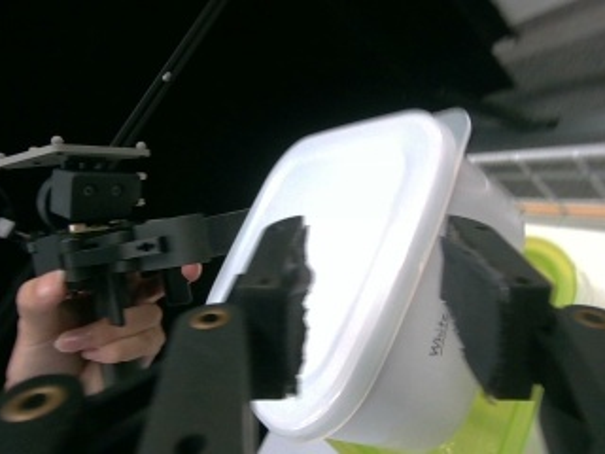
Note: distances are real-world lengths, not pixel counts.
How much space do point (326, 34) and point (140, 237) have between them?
1.210 metres

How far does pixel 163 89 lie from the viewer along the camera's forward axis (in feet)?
3.614

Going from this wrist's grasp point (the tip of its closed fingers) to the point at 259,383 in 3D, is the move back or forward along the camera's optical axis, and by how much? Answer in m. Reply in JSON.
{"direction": "back", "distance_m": 0.033}

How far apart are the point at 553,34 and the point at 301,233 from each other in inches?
73.31

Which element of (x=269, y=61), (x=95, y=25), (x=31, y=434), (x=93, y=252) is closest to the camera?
(x=31, y=434)

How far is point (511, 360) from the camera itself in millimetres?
71

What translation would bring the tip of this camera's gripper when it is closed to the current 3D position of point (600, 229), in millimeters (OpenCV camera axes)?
(122, -5, 71)

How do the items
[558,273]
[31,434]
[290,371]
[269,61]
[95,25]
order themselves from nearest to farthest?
[31,434] → [290,371] → [558,273] → [95,25] → [269,61]

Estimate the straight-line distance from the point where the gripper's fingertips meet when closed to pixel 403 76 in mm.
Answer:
1445

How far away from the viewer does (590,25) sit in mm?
1366

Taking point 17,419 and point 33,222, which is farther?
point 33,222

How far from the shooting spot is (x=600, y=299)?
0.166 meters

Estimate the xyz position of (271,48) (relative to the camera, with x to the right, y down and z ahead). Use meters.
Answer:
(-0.088, -0.520, 1.204)

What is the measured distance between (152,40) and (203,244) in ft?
3.393

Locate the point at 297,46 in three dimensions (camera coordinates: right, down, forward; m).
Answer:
(-0.012, -0.542, 1.235)

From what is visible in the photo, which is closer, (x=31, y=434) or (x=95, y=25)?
(x=31, y=434)

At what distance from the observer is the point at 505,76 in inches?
62.82

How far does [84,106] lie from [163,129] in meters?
0.186

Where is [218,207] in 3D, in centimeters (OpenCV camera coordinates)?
(-24.4, -5.8, 123.5)

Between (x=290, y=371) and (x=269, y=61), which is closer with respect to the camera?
(x=290, y=371)

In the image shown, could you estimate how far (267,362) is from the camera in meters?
0.077

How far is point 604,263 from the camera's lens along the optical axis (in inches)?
6.79

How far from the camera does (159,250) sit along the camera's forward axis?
217 millimetres

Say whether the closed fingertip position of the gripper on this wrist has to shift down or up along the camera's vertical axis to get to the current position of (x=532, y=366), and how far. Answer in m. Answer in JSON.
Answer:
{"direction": "down", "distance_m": 0.019}

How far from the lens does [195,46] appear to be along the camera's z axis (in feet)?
3.642

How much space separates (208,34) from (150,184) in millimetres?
432

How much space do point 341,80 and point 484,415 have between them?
1.306 m
